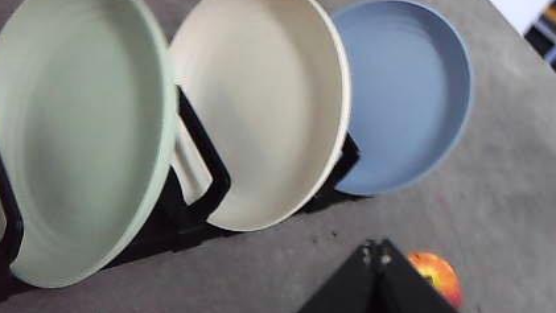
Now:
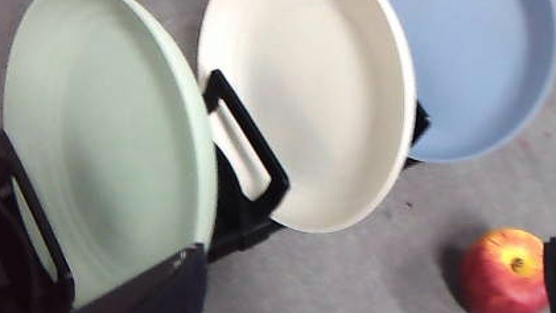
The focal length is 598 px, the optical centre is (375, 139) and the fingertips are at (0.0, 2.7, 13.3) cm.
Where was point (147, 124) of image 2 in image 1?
[115, 109]
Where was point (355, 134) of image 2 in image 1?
[294, 142]
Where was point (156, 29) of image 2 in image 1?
[144, 12]
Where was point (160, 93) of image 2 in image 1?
[134, 80]
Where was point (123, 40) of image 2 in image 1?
[107, 32]
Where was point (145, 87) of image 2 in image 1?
[120, 76]
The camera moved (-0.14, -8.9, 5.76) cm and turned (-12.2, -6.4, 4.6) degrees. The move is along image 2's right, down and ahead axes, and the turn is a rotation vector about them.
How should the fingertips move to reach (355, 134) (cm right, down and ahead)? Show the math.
In image 1: (294, 142)
Lens distortion: small
Without the rotation = (294, 142) rotated by (12.2, 6.4, -4.6) degrees = (356, 17)
Shift in y = 17 - 134 = -117 px
Pixels from centre = 17 - 139 = -122 px
Depth = (focal length · move down - pixels from centre · move ahead) / shift = (598 · (-8.9) - (-122) · 5.76) / (-117) = (-5322.2 - (-702.72)) / (-117) = -4619.48 / (-117) = 39.5 cm
Right of the camera = (x - centre x) · depth / focal length = (355 - 375) · 39.5 / 598 = -1.3 cm
Down from the camera = (y - centre y) · depth / focal length = (134 - 139) · 39.5 / 598 = -0.3 cm
Offset = (right, down, depth) - fingertips = (-1.3, -0.3, 39.5) - (0.0, 2.7, 13.3) = (-1.3, -3.0, 26.2) cm
Would closing now pinch that exact spot? no
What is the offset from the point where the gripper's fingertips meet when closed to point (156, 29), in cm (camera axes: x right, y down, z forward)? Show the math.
In image 1: (144, 12)
Lens distortion: small
Without the rotation = (144, 12) rotated by (12.2, 6.4, -4.6) degrees = (191, -104)
Shift in y = -104 - 29 = -133 px
Pixels from centre = -104 - 139 = -243 px
Depth = (focal length · move down - pixels from centre · move ahead) / shift = (598 · (-8.9) - (-243) · 5.76) / (-133) = (-5322.2 - (-1399.68)) / (-133) = -3922.52 / (-133) = 29.5 cm
Right of the camera = (x - centre x) · depth / focal length = (156 - 375) · 29.5 / 598 = -10.8 cm
Down from the camera = (y - centre y) · depth / focal length = (29 - 139) · 29.5 / 598 = -5.4 cm
Offset = (right, down, depth) - fingertips = (-10.8, -5.4, 29.5) - (0.0, 2.7, 13.3) = (-10.8, -8.1, 16.2) cm
Would closing now pinch that exact spot? no
